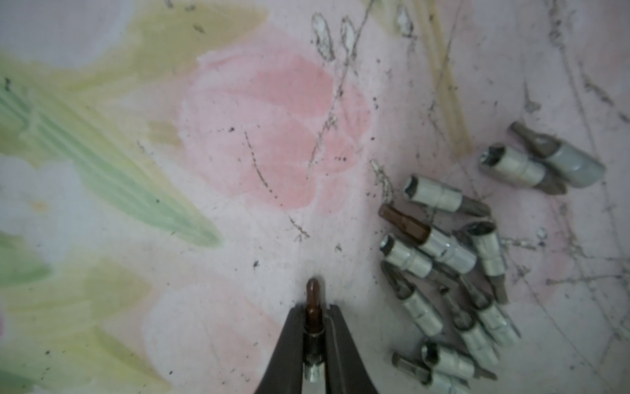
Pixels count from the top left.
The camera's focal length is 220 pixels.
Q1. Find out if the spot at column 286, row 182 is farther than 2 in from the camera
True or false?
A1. true

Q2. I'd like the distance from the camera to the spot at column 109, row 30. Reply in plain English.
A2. Roughly 3 in.

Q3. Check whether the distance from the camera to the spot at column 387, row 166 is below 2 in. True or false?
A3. false

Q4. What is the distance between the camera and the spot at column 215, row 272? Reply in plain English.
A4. It's about 4 in away.

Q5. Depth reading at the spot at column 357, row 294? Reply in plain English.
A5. The depth is 4 in.

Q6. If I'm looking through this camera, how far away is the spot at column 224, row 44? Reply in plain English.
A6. It's 3 in away.

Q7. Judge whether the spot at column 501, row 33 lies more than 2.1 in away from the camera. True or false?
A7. true

